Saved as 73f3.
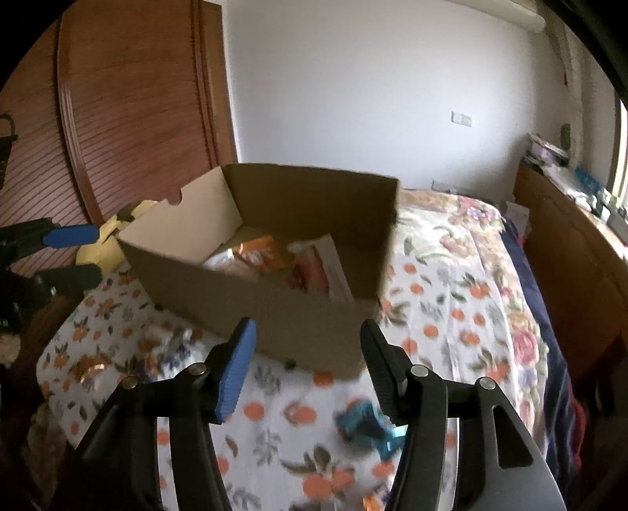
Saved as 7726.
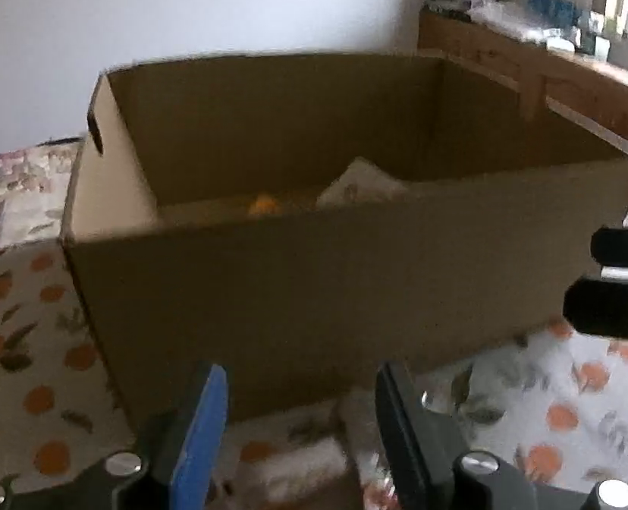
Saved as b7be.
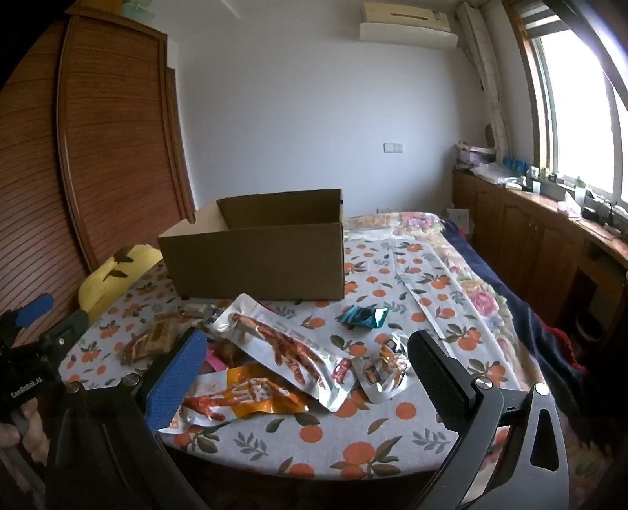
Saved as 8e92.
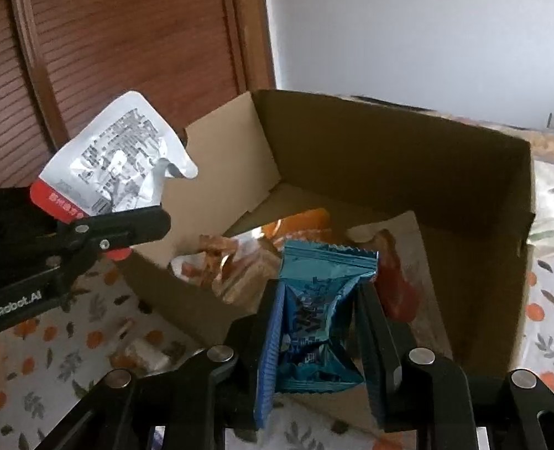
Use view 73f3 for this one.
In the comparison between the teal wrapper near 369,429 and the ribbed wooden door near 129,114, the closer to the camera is the teal wrapper.
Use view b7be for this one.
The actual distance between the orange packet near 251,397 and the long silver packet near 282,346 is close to 6.2 cm.
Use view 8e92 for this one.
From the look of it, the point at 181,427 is 5.8 cm from the camera.
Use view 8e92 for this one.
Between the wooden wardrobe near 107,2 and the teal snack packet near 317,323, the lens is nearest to the teal snack packet.
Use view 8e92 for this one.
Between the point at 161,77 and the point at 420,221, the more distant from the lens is the point at 161,77.
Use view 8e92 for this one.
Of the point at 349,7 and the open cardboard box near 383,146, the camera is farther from the point at 349,7.
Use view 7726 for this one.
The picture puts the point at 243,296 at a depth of 17.0 cm.
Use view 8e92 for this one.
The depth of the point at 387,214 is 36.2 cm.
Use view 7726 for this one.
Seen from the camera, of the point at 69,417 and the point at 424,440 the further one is the point at 69,417.
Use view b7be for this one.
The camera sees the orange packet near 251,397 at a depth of 20.4 cm.
